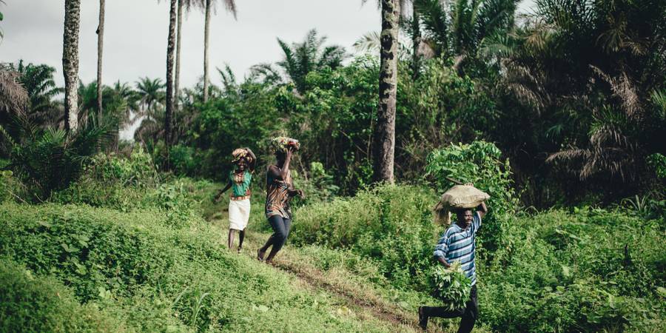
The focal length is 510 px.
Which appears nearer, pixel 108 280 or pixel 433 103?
pixel 108 280

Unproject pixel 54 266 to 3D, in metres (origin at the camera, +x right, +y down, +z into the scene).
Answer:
(-2.85, 1.02, 5.24)

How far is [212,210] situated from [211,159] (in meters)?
6.35

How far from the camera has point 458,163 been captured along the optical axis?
7949 mm

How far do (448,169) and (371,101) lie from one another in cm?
672

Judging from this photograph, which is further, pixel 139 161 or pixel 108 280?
pixel 139 161

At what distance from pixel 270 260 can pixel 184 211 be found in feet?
9.46

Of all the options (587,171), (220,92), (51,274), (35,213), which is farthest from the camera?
(220,92)

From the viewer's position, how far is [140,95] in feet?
156

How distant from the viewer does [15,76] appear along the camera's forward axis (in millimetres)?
19250

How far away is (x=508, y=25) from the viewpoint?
20500 millimetres

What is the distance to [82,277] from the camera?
17.1ft

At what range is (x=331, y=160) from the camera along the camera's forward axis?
14.7 m

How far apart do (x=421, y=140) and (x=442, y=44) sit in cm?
850

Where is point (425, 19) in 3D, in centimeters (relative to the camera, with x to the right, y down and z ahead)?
(380, -606, 2108)

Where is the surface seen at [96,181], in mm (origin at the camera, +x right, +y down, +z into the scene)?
(-4743, 304, 10258)

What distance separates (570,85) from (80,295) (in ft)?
40.1

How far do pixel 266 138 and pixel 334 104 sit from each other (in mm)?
2790

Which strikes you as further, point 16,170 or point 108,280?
point 16,170

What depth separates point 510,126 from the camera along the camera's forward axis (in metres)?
13.8

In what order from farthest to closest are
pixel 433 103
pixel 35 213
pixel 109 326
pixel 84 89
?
pixel 84 89 > pixel 433 103 > pixel 35 213 > pixel 109 326

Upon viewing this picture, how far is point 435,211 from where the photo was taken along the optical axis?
19.5ft

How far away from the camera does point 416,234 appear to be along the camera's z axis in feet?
27.7
